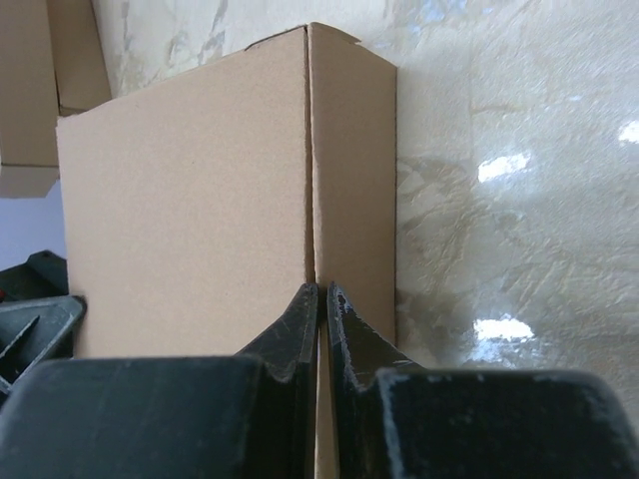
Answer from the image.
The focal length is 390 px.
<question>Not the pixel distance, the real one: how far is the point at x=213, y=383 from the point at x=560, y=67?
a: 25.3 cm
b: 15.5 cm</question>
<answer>b: 15.5 cm</answer>
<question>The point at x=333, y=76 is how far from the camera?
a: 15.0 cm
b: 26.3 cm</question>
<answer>a: 15.0 cm</answer>
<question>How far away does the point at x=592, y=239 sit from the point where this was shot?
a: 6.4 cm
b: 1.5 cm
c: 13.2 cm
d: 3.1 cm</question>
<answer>c: 13.2 cm</answer>
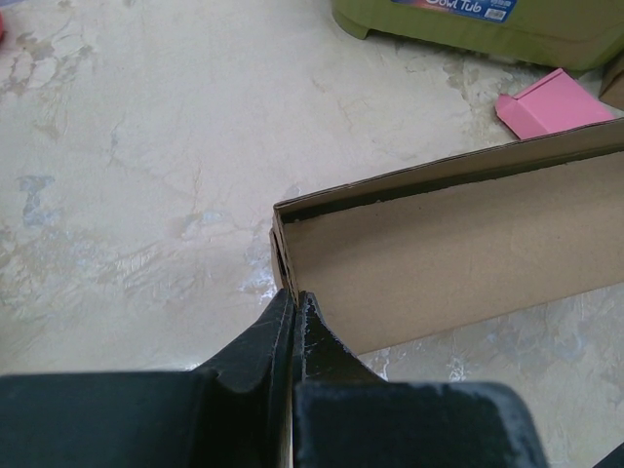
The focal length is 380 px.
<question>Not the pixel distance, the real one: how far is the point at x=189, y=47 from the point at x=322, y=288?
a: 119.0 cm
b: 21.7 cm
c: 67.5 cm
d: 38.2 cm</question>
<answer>d: 38.2 cm</answer>
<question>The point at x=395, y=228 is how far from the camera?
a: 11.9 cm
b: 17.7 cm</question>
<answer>b: 17.7 cm</answer>
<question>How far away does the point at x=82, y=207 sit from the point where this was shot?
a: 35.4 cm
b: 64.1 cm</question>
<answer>a: 35.4 cm</answer>
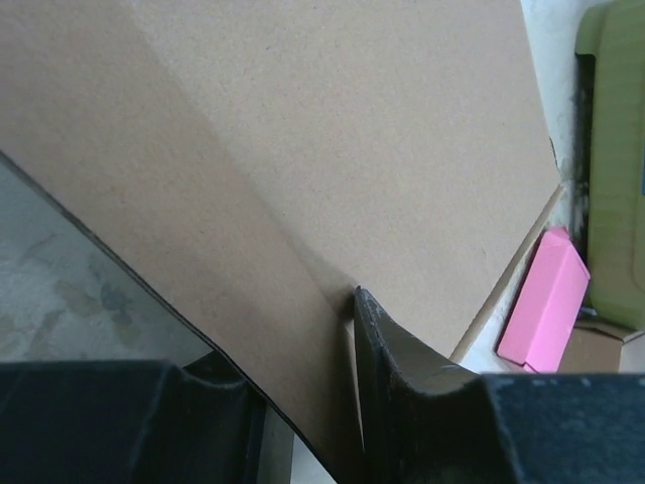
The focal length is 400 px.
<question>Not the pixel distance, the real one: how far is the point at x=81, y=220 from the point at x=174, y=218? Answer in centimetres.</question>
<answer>2.1 cm.</answer>
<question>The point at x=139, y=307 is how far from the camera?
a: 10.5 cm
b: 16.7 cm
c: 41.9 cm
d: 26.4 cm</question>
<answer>b: 16.7 cm</answer>
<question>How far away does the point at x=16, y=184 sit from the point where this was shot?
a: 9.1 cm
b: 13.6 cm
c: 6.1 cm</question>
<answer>b: 13.6 cm</answer>
